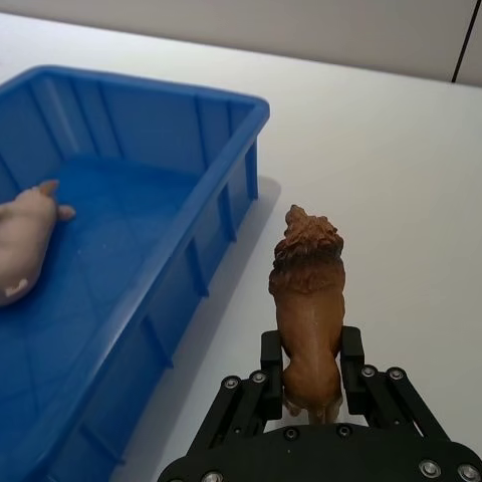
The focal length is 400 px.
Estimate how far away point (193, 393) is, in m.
0.20
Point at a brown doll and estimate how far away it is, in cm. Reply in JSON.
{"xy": [308, 275], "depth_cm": 16.0}
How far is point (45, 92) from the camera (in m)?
0.28
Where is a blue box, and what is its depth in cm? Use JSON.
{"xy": [153, 158], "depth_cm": 31.2}
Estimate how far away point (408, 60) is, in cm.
46.3
